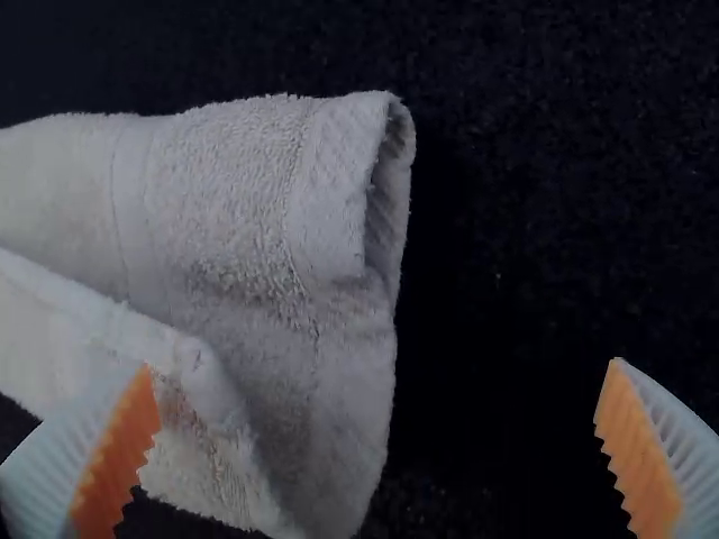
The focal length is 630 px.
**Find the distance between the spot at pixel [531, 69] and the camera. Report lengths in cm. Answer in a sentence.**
Looking through the camera, the spot at pixel [531, 69] is about 13.5 cm away.

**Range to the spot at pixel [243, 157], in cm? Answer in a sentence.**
Measured from the camera, the spot at pixel [243, 157] is 14.0 cm away.

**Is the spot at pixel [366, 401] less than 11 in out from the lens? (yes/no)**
Yes.

